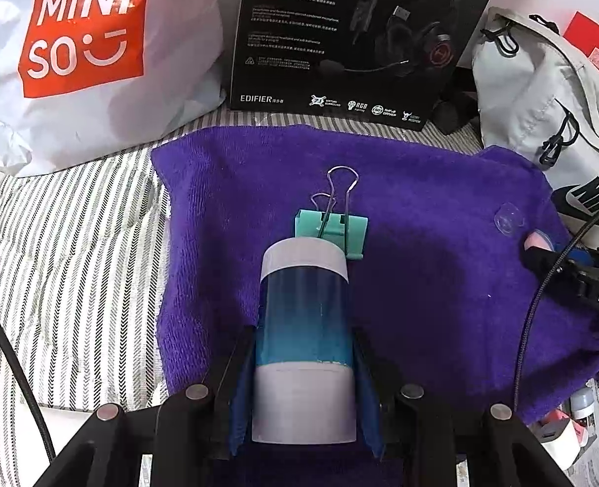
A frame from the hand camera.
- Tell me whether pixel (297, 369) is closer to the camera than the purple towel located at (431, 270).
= Yes.
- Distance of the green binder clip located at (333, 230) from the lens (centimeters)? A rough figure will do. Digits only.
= 17
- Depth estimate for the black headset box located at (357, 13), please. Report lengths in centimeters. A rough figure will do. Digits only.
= 19
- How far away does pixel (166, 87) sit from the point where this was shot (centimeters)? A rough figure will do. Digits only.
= 18
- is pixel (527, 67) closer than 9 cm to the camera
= No.
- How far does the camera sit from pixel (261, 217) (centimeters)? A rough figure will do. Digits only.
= 19
